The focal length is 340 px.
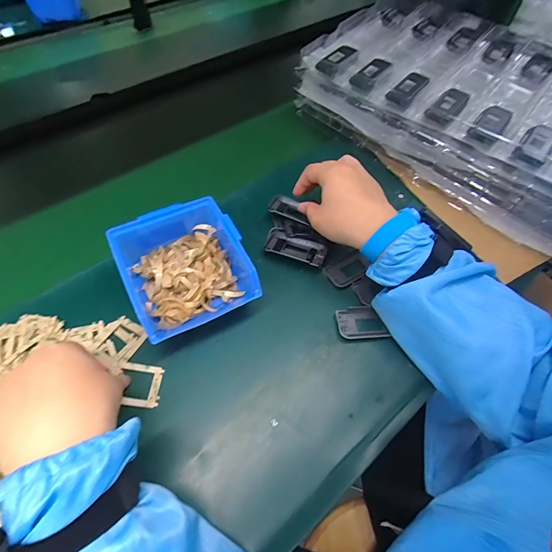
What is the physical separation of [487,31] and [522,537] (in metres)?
0.641

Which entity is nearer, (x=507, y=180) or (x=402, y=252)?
(x=402, y=252)

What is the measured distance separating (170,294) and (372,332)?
0.747 feet

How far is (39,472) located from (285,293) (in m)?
0.274

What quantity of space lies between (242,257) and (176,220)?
99 millimetres

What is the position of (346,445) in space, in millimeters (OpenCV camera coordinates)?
(69, 164, 328)

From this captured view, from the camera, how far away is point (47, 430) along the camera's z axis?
21.3 centimetres

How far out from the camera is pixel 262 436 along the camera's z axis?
12.75 inches

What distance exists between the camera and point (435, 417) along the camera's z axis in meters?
0.493

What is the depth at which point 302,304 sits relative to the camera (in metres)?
0.402

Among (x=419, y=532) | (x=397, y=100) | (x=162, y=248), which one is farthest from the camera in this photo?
(x=397, y=100)

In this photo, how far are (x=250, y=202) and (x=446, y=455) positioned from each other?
44.1 centimetres

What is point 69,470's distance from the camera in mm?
190

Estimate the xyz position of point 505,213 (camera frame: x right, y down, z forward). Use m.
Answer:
(0.303, -0.083, 0.447)

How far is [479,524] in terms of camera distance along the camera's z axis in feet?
0.791

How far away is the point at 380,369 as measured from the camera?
1.196ft

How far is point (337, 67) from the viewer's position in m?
0.489

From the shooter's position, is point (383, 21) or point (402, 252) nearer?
point (402, 252)

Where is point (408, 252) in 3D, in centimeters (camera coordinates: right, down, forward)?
(13.1, -2.3, 33.4)

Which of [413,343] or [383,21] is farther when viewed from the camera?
[383,21]

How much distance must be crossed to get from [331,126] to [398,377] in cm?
41.0

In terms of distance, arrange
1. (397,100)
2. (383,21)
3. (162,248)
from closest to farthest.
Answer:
1. (162,248)
2. (397,100)
3. (383,21)

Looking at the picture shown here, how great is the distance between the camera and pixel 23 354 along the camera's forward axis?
0.344 m
